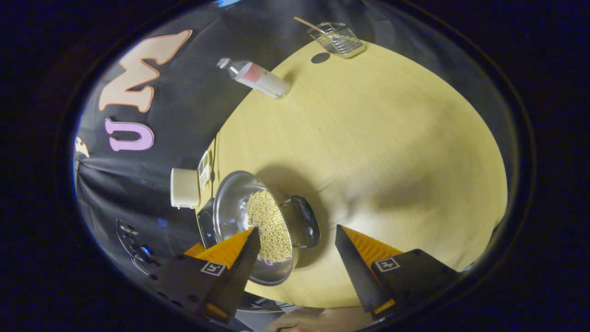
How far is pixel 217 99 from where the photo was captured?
425mm

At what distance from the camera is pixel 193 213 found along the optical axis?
845 millimetres

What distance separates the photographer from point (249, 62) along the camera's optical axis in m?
0.22

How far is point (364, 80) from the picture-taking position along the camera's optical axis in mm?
206

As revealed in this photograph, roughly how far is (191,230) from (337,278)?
3.528 ft

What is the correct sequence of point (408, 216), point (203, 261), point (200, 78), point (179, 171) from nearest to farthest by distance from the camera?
point (203, 261)
point (408, 216)
point (200, 78)
point (179, 171)

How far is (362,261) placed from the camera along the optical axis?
2.94 inches

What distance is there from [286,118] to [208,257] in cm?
31.7

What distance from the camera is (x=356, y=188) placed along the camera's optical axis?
200 mm

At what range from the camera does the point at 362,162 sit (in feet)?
0.66

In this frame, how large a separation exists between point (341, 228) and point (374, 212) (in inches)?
3.04

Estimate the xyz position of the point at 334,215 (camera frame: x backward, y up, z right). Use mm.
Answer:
(-215, -81, 60)

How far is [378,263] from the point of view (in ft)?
0.20

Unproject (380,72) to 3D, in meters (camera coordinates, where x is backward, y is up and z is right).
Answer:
(-0.185, 0.210, 0.160)

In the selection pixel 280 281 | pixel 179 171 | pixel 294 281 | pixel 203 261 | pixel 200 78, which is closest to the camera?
pixel 203 261

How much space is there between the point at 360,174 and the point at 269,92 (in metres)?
0.29

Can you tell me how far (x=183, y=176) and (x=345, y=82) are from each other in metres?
0.85

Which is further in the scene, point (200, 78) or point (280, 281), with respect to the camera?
point (200, 78)

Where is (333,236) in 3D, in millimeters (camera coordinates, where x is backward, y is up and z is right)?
(-208, -121, 61)

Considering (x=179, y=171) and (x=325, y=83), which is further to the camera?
(x=179, y=171)

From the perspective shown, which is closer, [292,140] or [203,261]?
[203,261]

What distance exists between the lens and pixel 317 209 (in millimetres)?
236

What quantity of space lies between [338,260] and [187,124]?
0.66 meters
